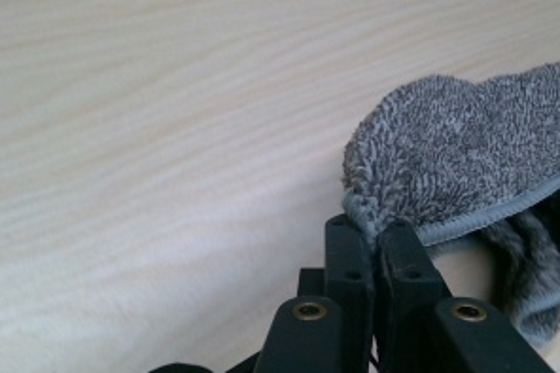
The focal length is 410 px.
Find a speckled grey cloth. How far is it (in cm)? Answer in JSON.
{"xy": [513, 156], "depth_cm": 15.4}
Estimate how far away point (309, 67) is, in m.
0.254
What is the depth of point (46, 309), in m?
0.149
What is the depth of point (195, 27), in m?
0.250
